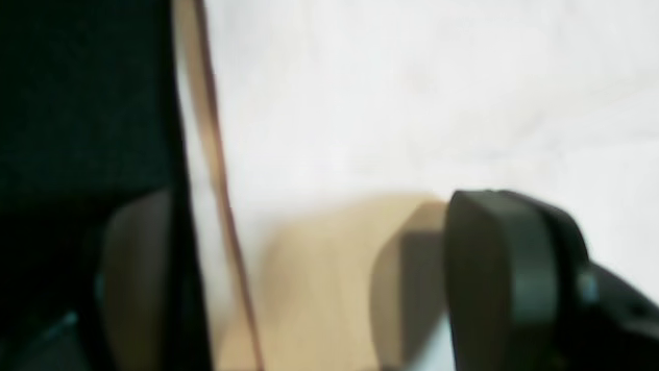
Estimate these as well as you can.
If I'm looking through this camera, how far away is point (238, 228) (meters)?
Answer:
The depth is 0.117 m.
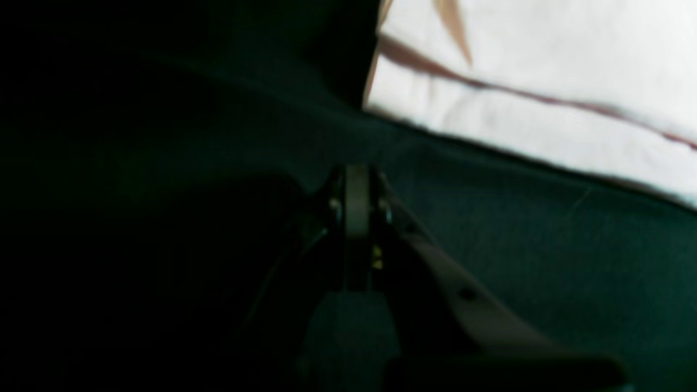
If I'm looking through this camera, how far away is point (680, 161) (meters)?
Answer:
The depth is 0.168 m.
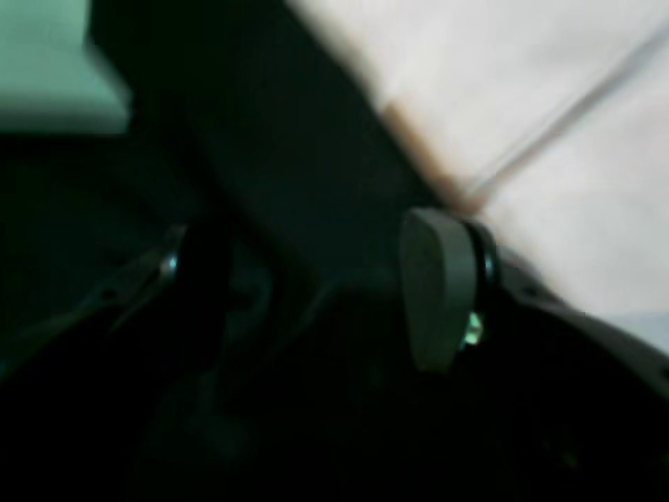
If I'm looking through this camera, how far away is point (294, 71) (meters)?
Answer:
The depth is 0.184 m.
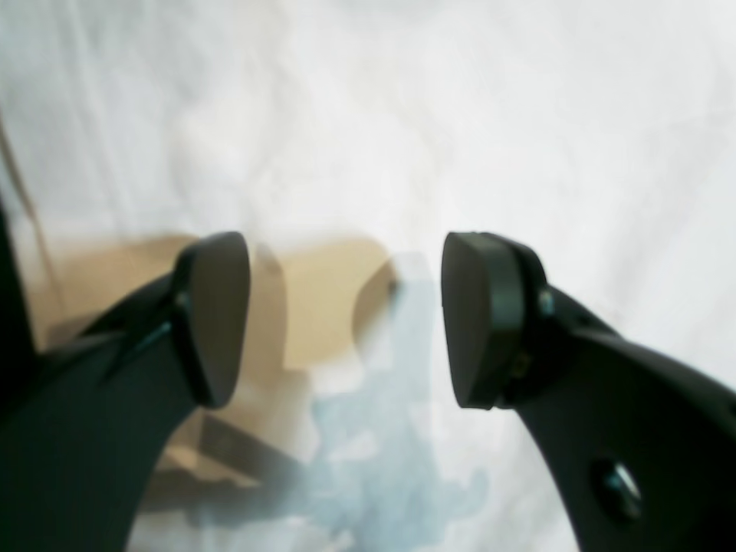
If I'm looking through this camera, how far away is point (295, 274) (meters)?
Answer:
The depth is 0.133 m.
